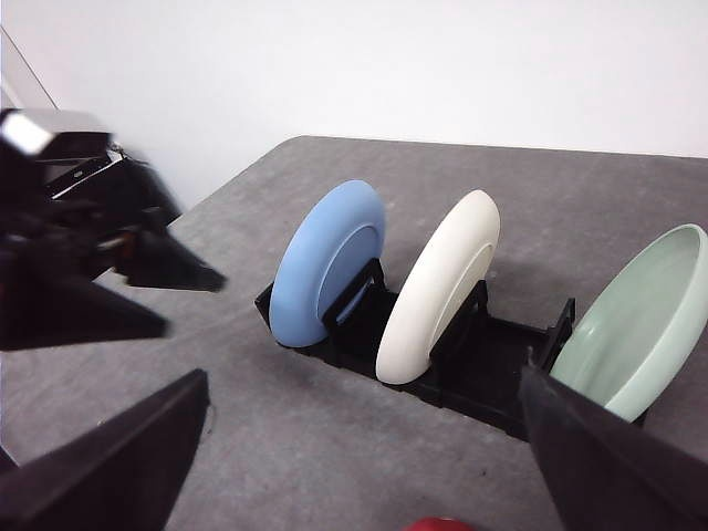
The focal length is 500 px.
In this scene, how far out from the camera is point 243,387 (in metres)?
0.590

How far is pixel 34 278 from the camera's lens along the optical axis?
0.905ft

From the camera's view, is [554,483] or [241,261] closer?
[554,483]

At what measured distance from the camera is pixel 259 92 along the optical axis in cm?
112.6

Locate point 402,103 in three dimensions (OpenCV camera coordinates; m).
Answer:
(0.070, -0.293, 0.913)

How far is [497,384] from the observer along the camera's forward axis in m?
0.487

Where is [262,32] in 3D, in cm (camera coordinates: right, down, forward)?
(-20.0, -45.9, 99.7)

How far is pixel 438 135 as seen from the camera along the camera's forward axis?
0.912 m

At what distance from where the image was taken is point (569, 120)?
2.456 ft

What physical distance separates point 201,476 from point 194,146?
1149 mm

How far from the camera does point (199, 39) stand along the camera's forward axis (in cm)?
112.3

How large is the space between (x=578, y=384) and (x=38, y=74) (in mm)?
2051

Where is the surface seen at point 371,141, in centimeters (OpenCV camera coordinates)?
(1.5, -25.0, 101.7)

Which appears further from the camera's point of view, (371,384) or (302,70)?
(302,70)

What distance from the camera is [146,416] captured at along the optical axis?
0.096 metres

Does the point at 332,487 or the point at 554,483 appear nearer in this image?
the point at 554,483

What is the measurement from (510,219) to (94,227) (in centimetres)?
51.9

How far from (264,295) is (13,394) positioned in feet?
1.383

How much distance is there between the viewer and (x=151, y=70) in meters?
1.324

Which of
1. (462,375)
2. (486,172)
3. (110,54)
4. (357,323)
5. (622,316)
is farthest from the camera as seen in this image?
(110,54)

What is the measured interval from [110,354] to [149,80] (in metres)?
0.927

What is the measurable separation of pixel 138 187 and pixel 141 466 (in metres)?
1.861

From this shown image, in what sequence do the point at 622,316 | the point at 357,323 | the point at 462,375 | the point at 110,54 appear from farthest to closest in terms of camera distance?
the point at 110,54
the point at 357,323
the point at 462,375
the point at 622,316
